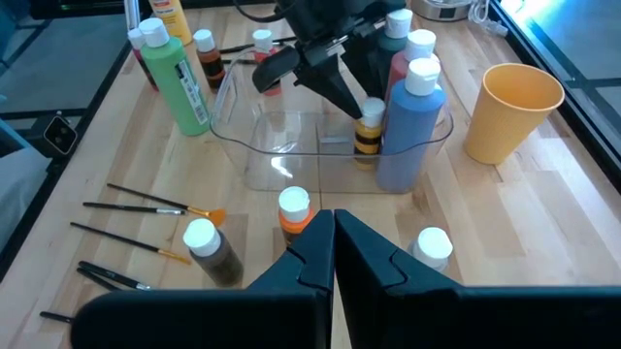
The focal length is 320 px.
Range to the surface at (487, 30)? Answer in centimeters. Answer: around 60cm
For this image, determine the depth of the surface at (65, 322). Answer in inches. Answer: around 13in
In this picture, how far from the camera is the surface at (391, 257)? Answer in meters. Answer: around 0.07m
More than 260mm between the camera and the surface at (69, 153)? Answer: yes
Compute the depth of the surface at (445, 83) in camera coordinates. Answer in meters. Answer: around 0.51m
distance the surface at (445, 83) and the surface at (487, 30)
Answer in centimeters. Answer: around 19cm
